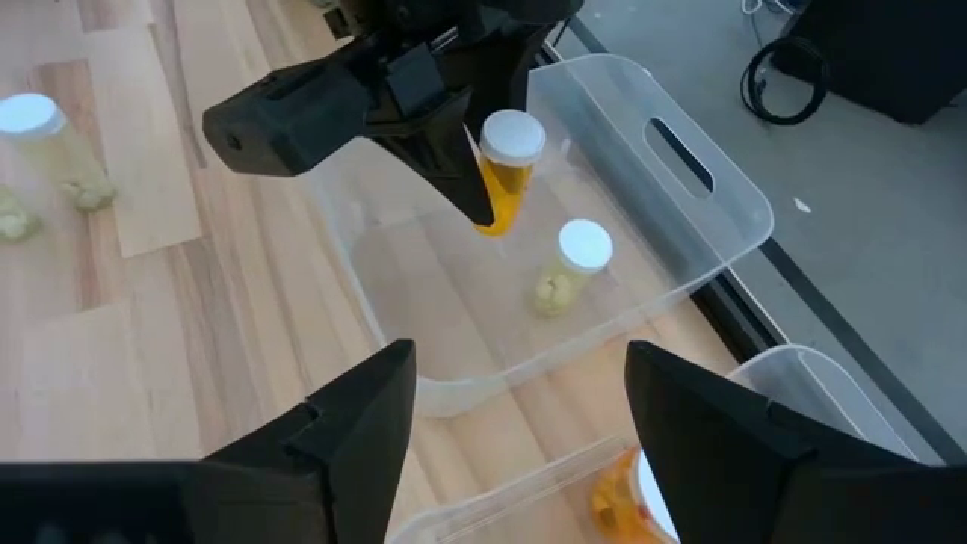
Were the wrist camera rolled upside down about its lens axis, would the small bottle at (35, 126) show up to the left or right of the white cap at (511, 138)?
=> Right
Which would survive longer if the image were gradually cropped from the left: the small bottle at (35, 126) or the white cap at (511, 138)?
=> The white cap
